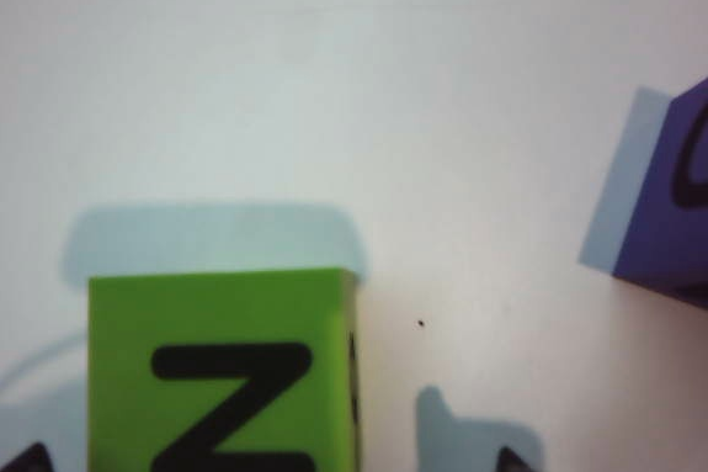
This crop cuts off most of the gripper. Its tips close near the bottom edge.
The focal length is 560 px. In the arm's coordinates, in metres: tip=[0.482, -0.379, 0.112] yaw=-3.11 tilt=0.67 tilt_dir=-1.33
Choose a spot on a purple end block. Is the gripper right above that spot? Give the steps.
Purple end block: at (663, 256)
Where the gripper would land: (281, 455)
Gap right in the picture ~ 0.079 m
Gap up in the picture ~ 0.041 m
Picture right, in the arm's axes = (cos(yaw), sin(yaw)) = (cos(-3.11), sin(-3.11)) = (-1.000, -0.032)
Picture up, in the arm's axes = (-sin(yaw), cos(yaw)) = (0.032, -1.000)
Move = gap right * picture right + gap up * picture up = 0.079 * (-1.000, -0.032) + 0.041 * (0.032, -1.000) = (-0.078, -0.044) m
Target = tip + move = (0.482, -0.379) + (-0.078, -0.044) = (0.404, -0.423) m
Length of the move = sqrt((-0.078)**2 + (-0.044)**2) = 0.090 m
Lined up (within 0.02 m)? 0.090 >= 0.02, so no
